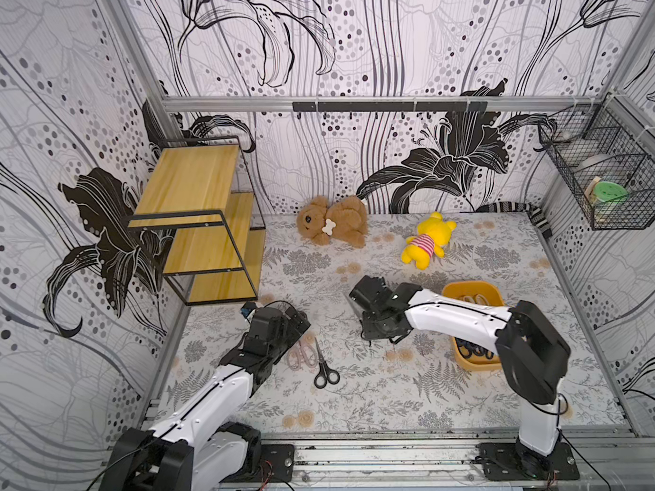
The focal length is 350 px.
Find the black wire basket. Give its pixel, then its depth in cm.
(621, 178), 82.8 cm
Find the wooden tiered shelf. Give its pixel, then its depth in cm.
(204, 192), 80.8 cm
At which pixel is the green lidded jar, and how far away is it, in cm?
(605, 191), 81.2 cm
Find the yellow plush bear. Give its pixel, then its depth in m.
(434, 234), 1.093 m
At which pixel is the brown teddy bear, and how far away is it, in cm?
(345, 222), 108.0 cm
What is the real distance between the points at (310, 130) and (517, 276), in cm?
77.1
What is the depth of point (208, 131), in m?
1.021
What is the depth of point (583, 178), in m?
0.829
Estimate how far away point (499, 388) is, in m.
0.855
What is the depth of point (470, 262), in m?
1.105
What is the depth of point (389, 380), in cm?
87.2
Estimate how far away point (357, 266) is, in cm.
110.2
